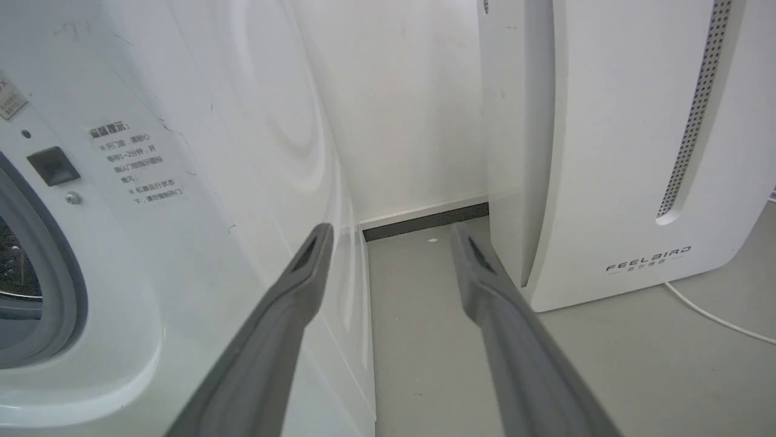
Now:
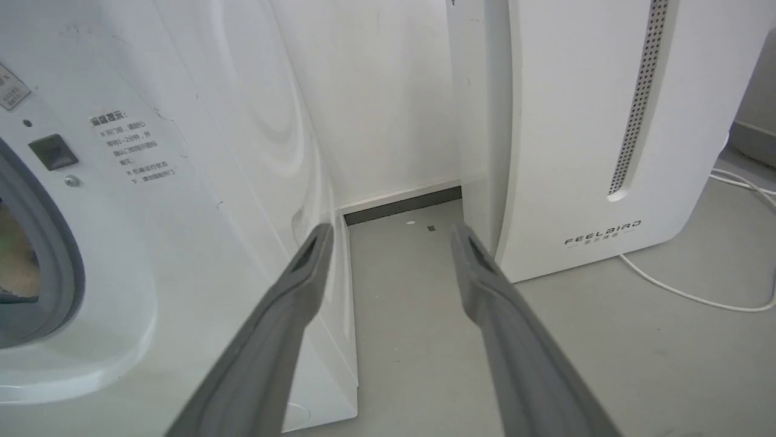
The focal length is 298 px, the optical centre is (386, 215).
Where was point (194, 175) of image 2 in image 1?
[204, 195]
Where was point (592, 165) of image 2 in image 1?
[641, 186]
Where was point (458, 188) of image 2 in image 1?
[485, 205]
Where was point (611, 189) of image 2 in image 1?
[660, 211]
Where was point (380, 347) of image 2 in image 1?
[399, 376]
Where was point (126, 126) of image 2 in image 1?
[128, 139]
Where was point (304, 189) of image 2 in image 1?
[324, 205]
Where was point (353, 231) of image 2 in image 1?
[372, 248]
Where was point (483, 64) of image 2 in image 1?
[521, 75]
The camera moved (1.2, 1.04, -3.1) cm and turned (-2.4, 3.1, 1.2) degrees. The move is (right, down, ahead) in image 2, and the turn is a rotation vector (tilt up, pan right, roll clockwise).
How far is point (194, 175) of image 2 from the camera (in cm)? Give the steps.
Match in image 1: (204, 195)
Lens distortion: small
With the camera's turn undone = (204, 195) rotated by (2.4, -3.1, -1.2) degrees = (180, 186)
Parallax in x = 180 - 194 = -14 px
Pixels from centre = 180 - 386 = -206 px
Depth = (focal length * move right - pixels from centre * move ahead) / parallax = (298 * 1.2 - (-206) * (-3.1)) / (-14) = (357.6 - 638.6) / (-14) = -281 / (-14) = 20.1 cm
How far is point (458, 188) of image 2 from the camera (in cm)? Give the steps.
Match in image 1: (485, 205)
Lens distortion: small
With the camera's turn undone = (485, 205) rotated by (2.4, -3.1, -1.2) degrees = (467, 191)
Parallax in x = 467 - 458 = 9 px, too small to triangulate
Estimated depth ≈ 83.3 cm
